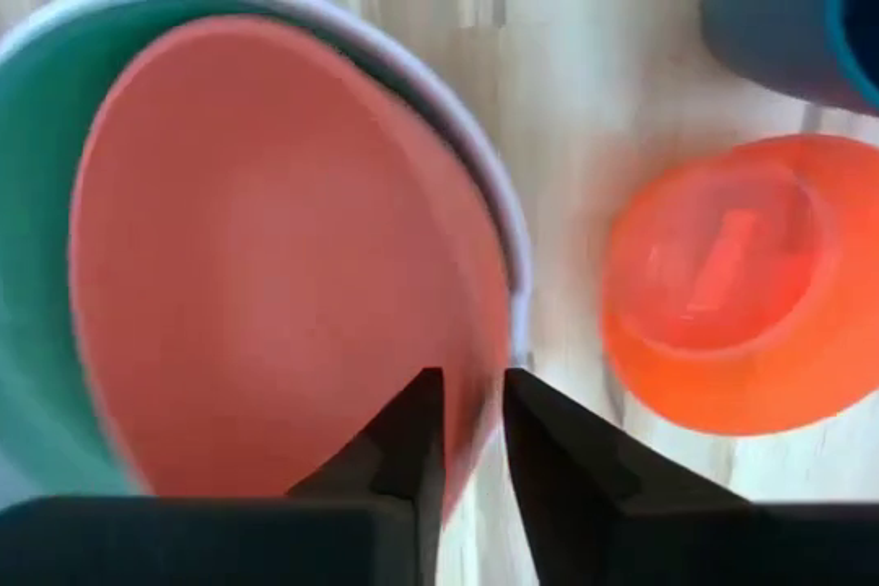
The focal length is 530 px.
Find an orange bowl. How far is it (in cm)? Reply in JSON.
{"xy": [762, 284], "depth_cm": 23.3}
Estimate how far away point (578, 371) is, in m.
0.258
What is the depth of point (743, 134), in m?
0.211
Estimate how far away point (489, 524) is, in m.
0.301
